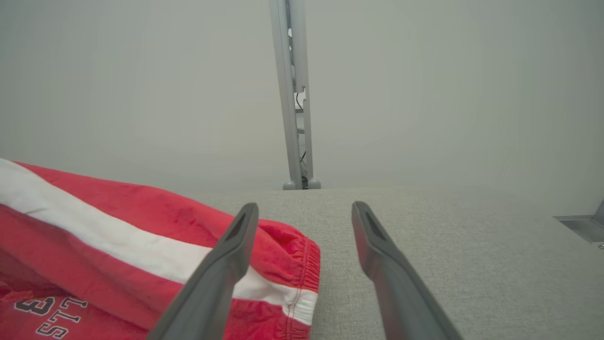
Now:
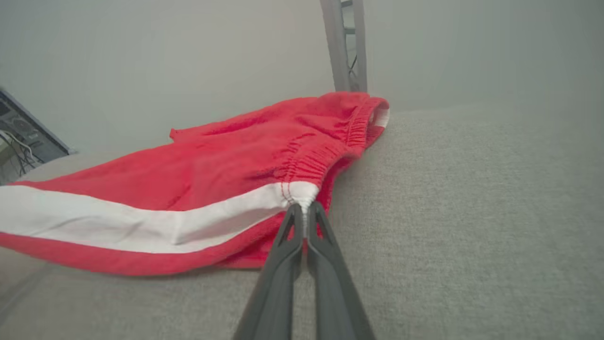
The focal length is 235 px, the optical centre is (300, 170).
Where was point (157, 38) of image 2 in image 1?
[145, 116]
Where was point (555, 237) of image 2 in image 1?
[402, 246]
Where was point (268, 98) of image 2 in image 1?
[233, 172]
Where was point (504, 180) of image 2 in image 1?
[382, 222]
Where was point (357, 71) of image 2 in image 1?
[306, 161]
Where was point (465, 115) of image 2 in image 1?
[368, 190]
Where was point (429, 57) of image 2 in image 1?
[354, 154]
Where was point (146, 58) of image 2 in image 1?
[129, 129]
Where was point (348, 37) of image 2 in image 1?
[300, 136]
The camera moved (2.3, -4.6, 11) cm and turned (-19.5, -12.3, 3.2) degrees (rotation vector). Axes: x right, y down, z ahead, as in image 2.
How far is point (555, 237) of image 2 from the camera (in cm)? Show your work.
Match in image 1: (402, 246)
Lens distortion: too large to triangulate
Estimated depth ~ 12.3 cm
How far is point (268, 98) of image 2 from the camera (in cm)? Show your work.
Match in image 1: (233, 172)
Lens distortion: small
Corrected for the turn = (233, 172) rotated by (19.5, 12.3, -3.2) degrees = (281, 93)
Disparity in x = 281 - 268 = 13 px
Pixels from centre = 281 - 300 = -19 px
Depth = (focal length * move right - pixels from centre * move ahead) / disparity = (235 * 2.3 - (-19) * 11) / 13 = (540.5 - (-209)) / 13 = 749.5 / 13 = 57.7 cm
